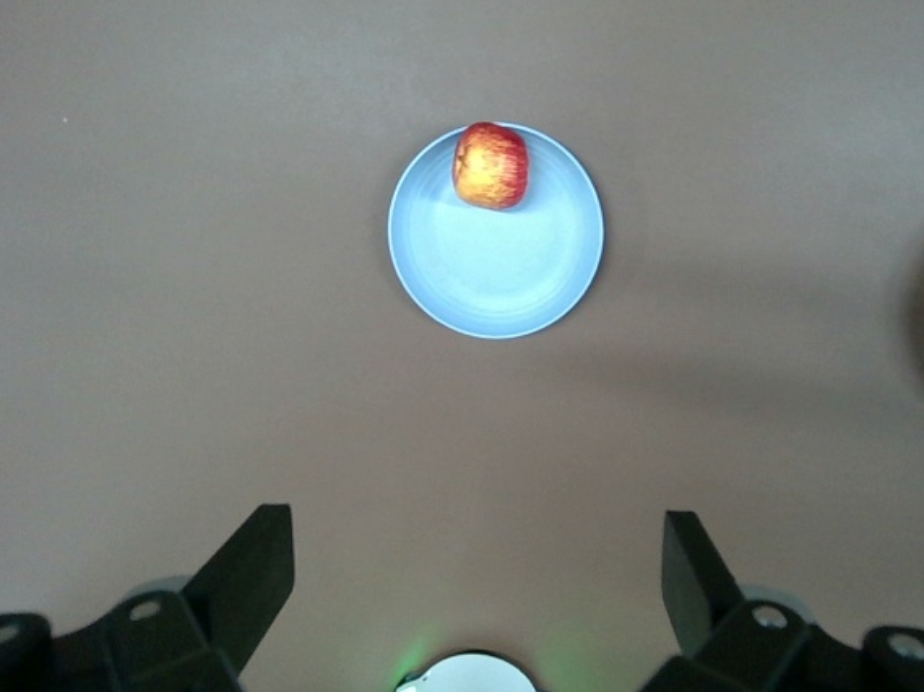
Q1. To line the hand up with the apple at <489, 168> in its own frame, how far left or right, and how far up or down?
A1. 0.01 m to the left, 0.15 m up

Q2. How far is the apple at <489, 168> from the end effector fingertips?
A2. 0.41 m

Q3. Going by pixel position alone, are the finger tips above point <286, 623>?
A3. yes

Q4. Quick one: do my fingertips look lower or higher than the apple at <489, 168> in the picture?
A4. lower

